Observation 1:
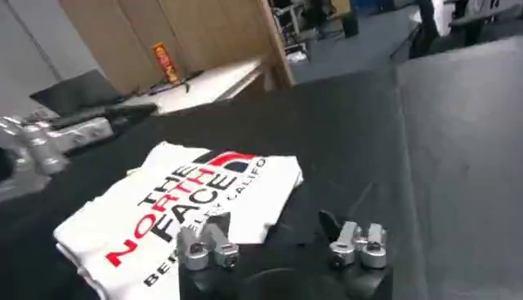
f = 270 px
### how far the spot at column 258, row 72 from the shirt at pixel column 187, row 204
94.0 centimetres

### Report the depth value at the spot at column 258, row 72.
114.7 centimetres

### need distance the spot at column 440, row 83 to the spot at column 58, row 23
271.3 centimetres

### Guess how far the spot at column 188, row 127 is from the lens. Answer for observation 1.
63.6 centimetres

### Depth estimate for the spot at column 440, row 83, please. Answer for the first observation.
38.8 centimetres

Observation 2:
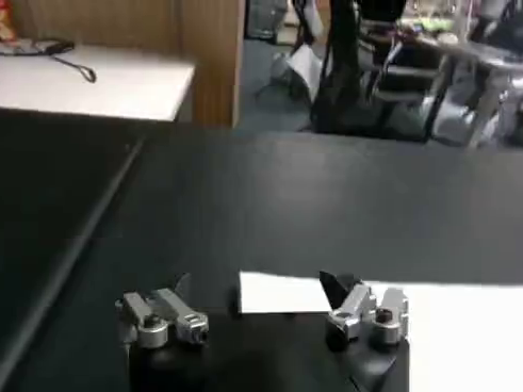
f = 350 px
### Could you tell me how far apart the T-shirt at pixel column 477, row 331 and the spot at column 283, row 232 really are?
20.0 centimetres

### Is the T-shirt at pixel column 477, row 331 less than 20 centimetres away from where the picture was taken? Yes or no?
no

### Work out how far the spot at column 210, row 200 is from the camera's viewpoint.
44.4 centimetres

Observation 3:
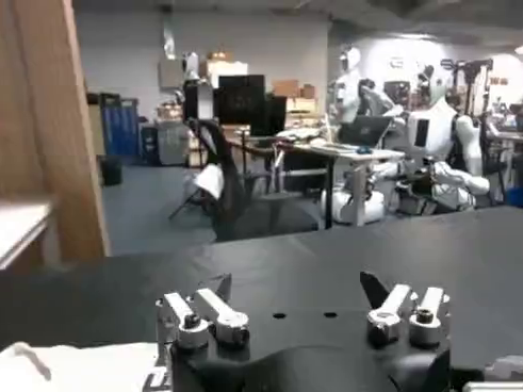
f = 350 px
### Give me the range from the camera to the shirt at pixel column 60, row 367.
32.1 centimetres

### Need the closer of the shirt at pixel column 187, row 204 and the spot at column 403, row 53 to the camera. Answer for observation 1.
the shirt at pixel column 187, row 204

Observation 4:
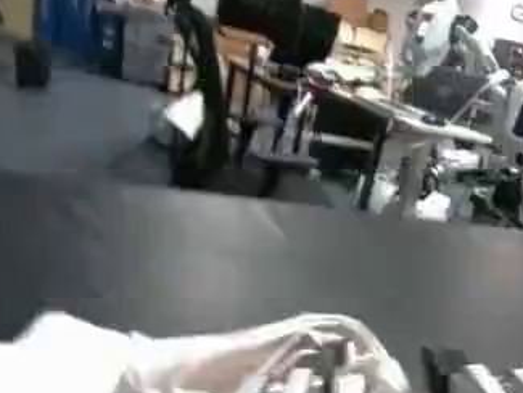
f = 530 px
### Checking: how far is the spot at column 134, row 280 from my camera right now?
39.9 centimetres

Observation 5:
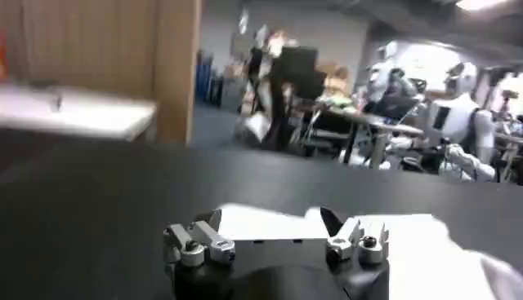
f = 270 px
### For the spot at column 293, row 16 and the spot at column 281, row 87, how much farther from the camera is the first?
477.7 centimetres

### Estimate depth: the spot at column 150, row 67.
131.3 centimetres

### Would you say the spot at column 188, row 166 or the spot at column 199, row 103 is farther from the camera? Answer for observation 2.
the spot at column 199, row 103

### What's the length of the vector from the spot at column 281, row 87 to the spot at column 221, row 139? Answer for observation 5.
226.9 centimetres

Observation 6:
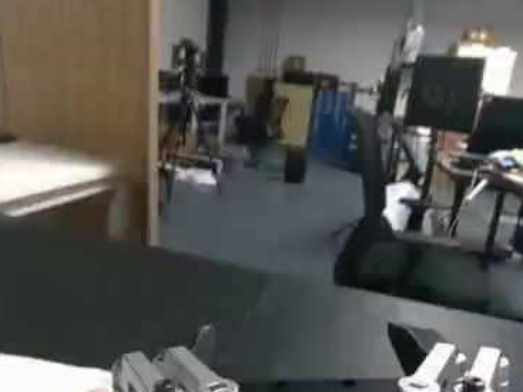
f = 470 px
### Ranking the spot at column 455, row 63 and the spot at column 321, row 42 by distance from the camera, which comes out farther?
the spot at column 321, row 42

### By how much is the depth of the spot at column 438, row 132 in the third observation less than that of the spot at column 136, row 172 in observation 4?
140.8 centimetres

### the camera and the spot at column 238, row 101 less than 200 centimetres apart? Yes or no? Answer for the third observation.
no

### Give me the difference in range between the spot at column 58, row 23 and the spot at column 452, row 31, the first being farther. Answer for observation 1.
89.9 centimetres

